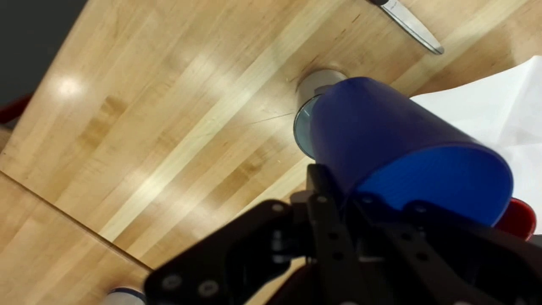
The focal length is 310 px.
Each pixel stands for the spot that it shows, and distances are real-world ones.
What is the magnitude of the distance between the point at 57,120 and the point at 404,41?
0.447 m

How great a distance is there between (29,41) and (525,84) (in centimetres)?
173.1

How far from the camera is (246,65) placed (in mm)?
369

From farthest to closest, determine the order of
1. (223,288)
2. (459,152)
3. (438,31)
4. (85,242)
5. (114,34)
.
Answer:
(85,242), (114,34), (438,31), (459,152), (223,288)

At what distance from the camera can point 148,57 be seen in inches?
14.62

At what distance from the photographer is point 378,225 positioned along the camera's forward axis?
0.340ft

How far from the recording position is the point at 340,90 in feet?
0.634

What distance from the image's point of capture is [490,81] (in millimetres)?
289

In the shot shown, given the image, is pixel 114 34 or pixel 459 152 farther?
pixel 114 34

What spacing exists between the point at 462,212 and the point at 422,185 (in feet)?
0.081

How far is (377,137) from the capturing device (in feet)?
0.455

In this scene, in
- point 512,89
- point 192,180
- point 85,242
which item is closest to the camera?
point 512,89

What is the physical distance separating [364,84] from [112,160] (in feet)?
1.270

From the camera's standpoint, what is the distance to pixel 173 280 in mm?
84

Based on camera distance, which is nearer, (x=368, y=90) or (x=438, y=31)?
(x=368, y=90)

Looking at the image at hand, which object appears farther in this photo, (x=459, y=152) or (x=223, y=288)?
(x=459, y=152)

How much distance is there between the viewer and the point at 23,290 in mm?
610

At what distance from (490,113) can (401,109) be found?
0.242 meters

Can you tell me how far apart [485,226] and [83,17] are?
418mm

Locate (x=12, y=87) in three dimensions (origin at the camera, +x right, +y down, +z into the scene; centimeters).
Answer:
(-122.3, -31.0, 146.6)

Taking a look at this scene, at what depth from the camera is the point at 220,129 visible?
1.352ft

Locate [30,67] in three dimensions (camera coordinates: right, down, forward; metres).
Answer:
(-1.098, -0.390, 1.416)

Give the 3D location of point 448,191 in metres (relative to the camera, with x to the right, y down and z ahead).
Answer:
(0.098, 0.021, 0.172)
